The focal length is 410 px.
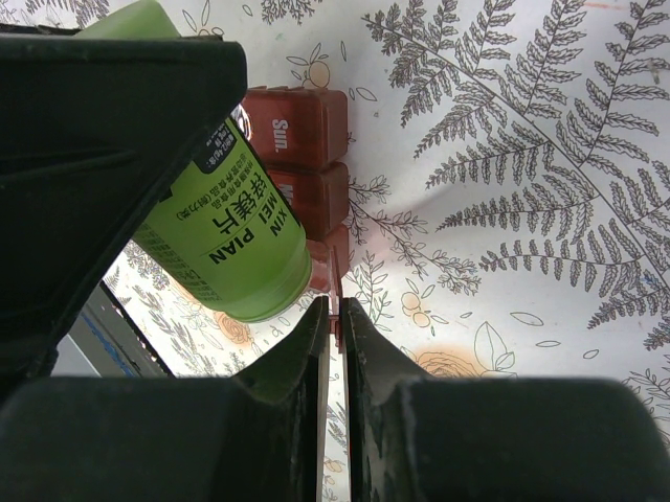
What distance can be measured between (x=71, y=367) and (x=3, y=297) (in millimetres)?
448

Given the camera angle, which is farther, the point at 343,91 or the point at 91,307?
the point at 91,307

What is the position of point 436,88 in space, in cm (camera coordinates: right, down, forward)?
(3.4, -5.9, 14.4)

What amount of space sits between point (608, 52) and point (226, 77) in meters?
0.108

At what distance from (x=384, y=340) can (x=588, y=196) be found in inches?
3.54

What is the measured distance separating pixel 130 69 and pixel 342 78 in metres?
0.091

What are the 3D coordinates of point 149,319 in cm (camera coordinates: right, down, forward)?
(-15.1, 5.1, 32.4)

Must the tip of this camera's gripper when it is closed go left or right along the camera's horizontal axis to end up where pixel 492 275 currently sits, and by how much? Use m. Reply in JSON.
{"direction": "right", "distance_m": 0.063}

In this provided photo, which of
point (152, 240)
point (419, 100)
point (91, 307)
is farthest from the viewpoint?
point (91, 307)

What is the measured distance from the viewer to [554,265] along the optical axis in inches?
5.91

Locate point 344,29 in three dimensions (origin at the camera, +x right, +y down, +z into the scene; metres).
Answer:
(0.002, -0.084, 0.151)

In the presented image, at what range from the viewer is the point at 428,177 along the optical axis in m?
0.160

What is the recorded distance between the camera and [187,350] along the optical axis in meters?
0.314

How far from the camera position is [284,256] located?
14.2 cm

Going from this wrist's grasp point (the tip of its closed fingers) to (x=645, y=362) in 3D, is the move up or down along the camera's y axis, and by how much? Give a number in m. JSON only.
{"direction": "down", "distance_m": 0.020}

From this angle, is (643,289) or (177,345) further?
(177,345)

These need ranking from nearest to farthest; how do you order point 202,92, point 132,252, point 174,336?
point 202,92 → point 132,252 → point 174,336

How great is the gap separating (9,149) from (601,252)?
16.8 centimetres

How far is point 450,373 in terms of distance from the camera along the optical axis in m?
0.197

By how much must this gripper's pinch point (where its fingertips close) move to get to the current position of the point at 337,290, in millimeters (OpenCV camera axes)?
(1, -4, 29)

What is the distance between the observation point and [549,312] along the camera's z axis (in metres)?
0.159

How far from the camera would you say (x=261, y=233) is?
0.132 m

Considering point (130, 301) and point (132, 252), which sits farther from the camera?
point (130, 301)

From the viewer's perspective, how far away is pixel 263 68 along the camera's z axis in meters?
0.175

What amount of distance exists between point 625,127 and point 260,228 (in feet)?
0.380

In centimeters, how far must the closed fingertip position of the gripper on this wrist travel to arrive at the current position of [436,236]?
5.3

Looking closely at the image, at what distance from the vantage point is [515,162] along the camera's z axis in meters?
0.142
